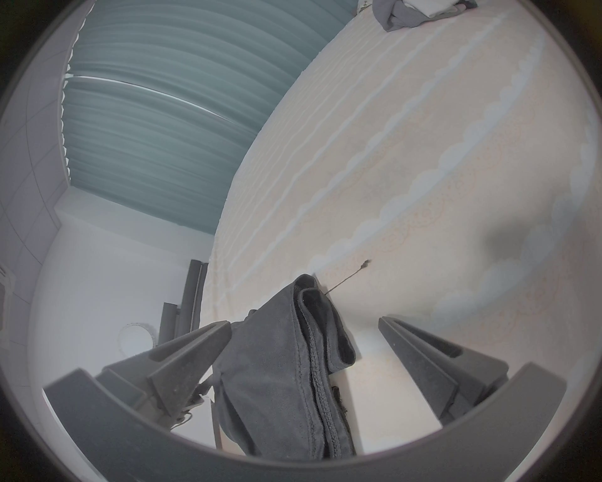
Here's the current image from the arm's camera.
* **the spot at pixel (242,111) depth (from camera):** 1097 millimeters
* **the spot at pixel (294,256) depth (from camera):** 191 millimeters
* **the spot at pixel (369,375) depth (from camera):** 82 millimeters
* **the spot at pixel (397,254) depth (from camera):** 96 millimeters
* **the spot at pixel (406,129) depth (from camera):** 108 millimeters
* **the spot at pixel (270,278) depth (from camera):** 223 millimeters
